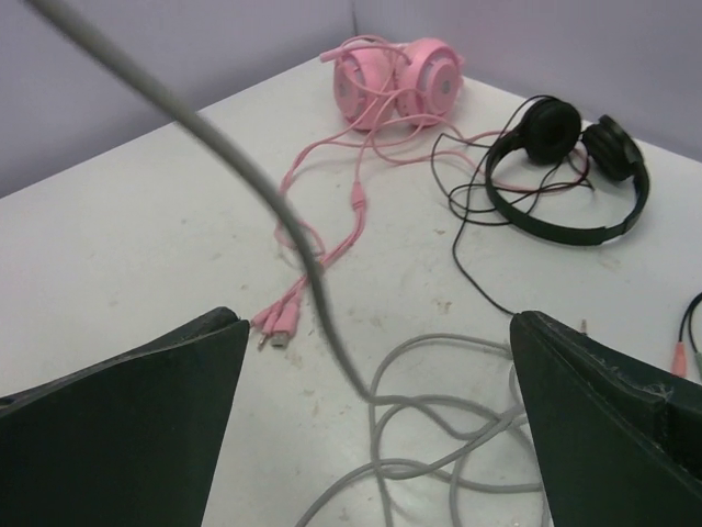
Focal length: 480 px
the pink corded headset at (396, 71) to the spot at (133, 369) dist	0.53 m.
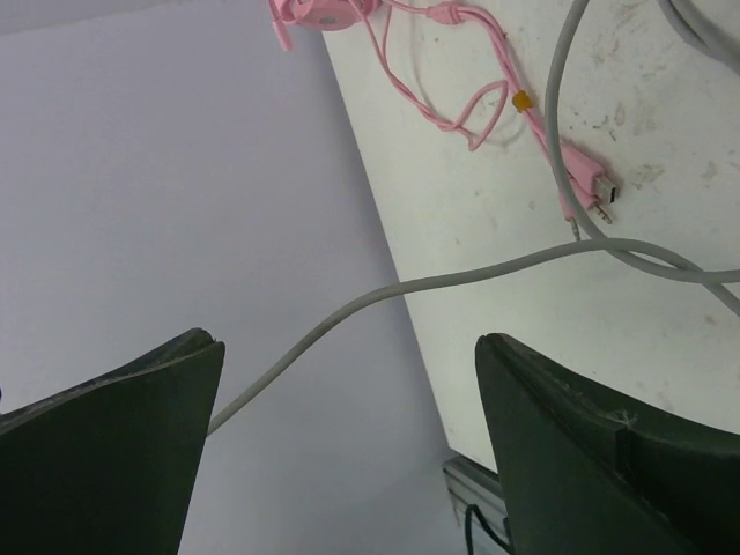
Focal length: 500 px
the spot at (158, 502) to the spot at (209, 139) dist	0.68 m.
